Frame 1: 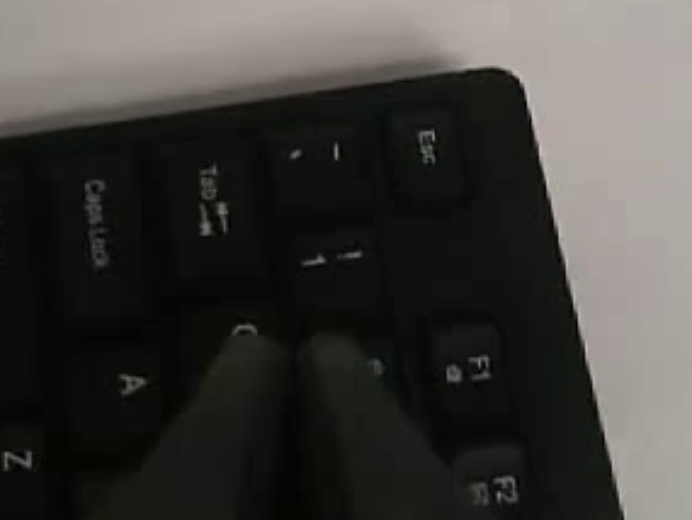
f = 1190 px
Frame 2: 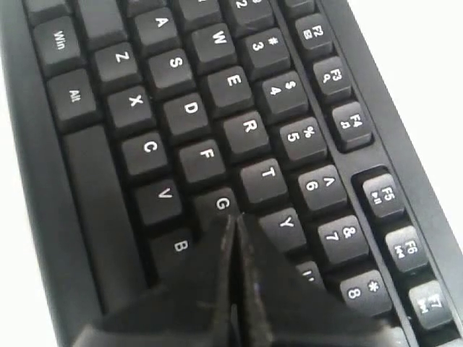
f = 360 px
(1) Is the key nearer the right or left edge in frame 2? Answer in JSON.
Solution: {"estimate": "left"}
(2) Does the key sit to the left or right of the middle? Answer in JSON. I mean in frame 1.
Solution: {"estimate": "left"}
